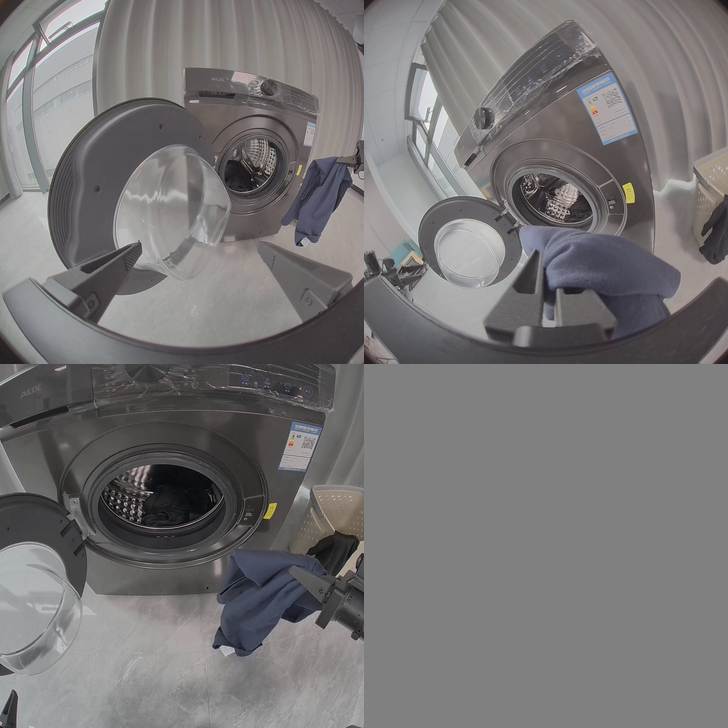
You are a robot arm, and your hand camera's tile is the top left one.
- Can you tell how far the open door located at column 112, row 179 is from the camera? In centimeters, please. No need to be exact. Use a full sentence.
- Relative to the camera, the open door located at column 112, row 179 sits at a depth of 15cm.
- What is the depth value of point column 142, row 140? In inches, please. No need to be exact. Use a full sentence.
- The range from the camera to point column 142, row 140 is 7in.
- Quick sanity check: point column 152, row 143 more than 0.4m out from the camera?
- No
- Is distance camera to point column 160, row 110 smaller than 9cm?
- No
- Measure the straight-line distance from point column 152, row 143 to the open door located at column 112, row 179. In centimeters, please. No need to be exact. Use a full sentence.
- The 3D distance between point column 152, row 143 and the open door located at column 112, row 179 comes to 8cm.
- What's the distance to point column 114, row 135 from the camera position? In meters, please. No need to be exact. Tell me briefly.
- From the lens, point column 114, row 135 is about 0.13m away.
